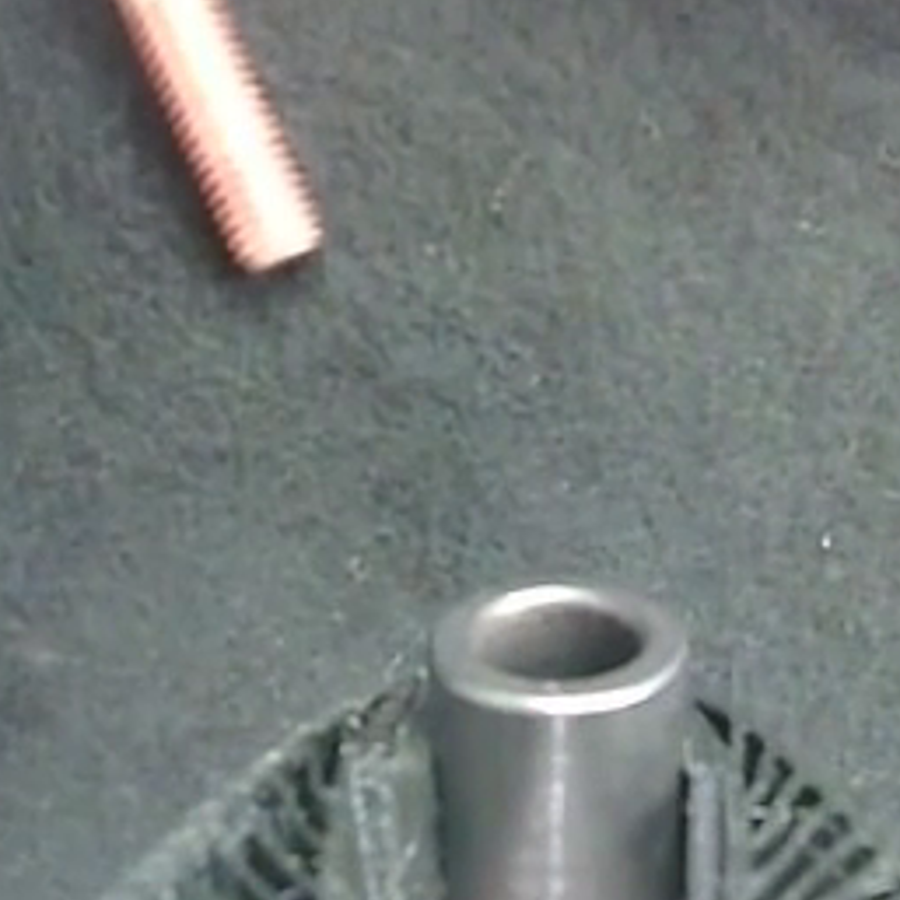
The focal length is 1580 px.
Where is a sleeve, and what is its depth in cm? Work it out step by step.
Location: (555, 880)
Endpoints: (435, 845), (684, 845)
Size in the image = 684 - 435 = 249 px
True size ~ 1.8 cm
Depth = focal length * true size / size in the image = 1580 * 1.8 / 249 = 11.4 cm
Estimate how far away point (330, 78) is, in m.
0.170
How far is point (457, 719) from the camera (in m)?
0.112
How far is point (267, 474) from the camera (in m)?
0.169
